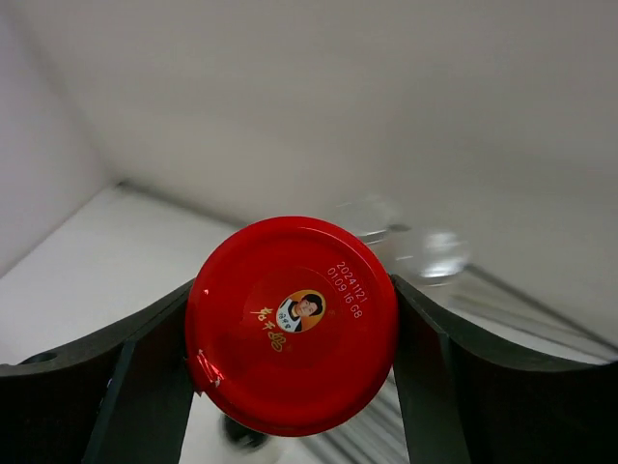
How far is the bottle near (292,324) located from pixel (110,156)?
0.802 m

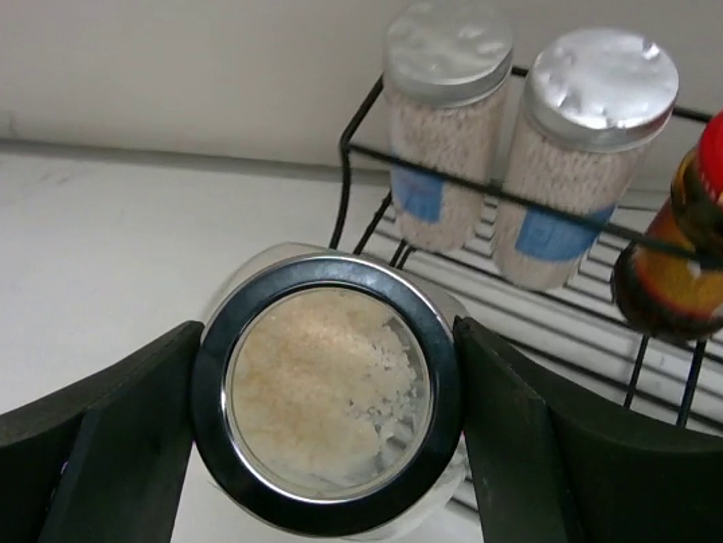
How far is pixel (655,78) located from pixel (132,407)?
0.223 m

